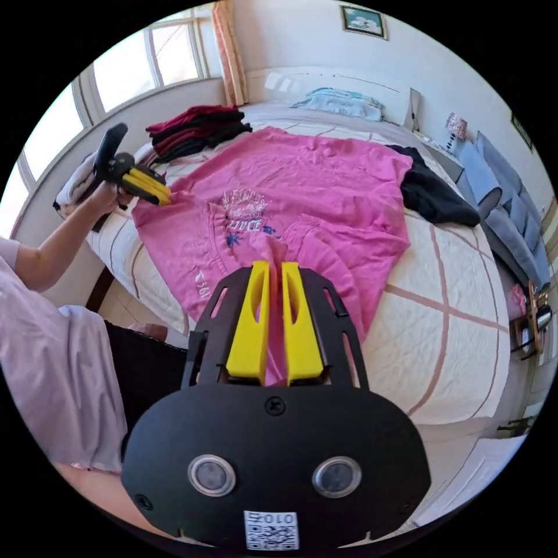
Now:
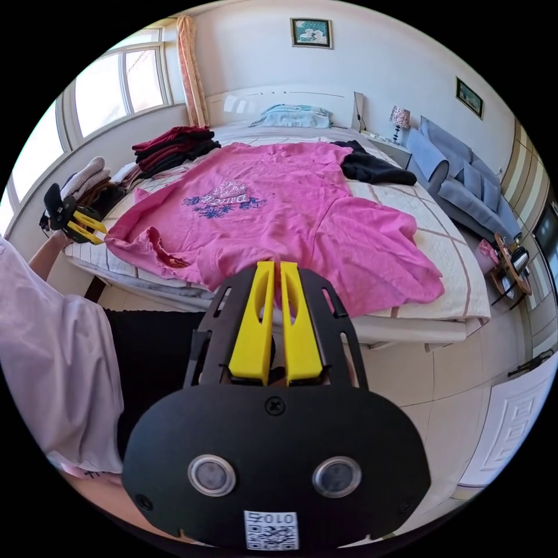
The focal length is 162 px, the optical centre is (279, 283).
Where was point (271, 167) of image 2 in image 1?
[308, 173]
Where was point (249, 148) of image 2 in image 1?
[285, 136]
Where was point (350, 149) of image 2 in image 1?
[410, 160]
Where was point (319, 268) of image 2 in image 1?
hidden
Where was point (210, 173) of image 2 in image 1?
[229, 170]
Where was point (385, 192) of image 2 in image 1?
[448, 242]
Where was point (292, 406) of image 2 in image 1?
on the gripper
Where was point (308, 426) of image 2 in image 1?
on the gripper
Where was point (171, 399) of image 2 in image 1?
on the gripper
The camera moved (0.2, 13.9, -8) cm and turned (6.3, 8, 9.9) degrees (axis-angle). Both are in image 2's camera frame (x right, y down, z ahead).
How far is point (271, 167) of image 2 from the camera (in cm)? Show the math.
In image 1: (308, 173)
Lens distortion: too large to triangulate
Depth by eye ≈ 43.5 cm
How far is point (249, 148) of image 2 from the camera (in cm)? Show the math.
In image 1: (285, 136)
Lens distortion: too large to triangulate
Depth by eye ≈ 55.7 cm
